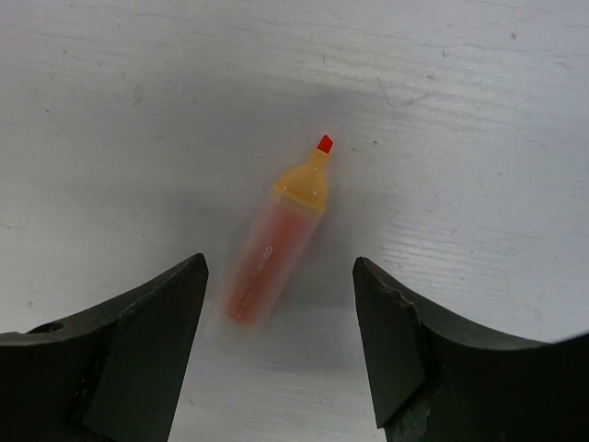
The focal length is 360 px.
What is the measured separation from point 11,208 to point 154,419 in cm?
12.8

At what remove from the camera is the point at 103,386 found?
7.2 centimetres

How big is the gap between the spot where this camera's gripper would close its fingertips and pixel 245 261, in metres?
0.01

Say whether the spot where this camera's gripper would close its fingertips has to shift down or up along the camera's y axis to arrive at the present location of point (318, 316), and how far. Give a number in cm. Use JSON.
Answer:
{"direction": "down", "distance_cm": 2.5}

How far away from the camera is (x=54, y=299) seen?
17.5 cm

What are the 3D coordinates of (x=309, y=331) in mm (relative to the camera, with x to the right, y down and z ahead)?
(7, 49, 170)

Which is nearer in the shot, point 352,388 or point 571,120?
point 571,120

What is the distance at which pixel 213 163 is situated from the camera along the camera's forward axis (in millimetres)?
151

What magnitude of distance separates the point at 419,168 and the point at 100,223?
141 millimetres

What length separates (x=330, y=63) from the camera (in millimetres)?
138

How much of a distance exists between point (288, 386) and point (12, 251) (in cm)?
14.8

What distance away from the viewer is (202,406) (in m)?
0.19

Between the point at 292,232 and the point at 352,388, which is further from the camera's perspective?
the point at 352,388

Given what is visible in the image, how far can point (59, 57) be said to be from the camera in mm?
144

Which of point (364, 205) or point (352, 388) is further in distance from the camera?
point (352, 388)

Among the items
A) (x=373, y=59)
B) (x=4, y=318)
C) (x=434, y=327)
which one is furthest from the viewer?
(x=4, y=318)

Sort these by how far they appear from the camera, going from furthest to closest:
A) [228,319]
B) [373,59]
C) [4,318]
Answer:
[4,318], [228,319], [373,59]

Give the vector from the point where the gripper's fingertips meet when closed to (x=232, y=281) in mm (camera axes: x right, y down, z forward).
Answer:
(-21, 7, 7)

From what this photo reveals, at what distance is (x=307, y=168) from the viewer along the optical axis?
0.461 feet

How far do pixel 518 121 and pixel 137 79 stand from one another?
5.97 inches

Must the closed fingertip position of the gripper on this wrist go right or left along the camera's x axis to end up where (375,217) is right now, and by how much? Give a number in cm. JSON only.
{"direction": "right", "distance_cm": 4.0}

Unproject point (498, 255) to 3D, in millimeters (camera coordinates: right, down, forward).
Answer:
(88, 12, 154)

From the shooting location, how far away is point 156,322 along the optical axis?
0.10 meters

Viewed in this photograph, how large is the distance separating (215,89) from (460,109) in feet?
0.32

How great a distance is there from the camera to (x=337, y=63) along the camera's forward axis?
138 mm

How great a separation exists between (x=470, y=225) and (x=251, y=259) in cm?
9.3

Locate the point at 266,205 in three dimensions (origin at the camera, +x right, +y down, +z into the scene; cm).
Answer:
(-1.2, -0.9, 15.1)
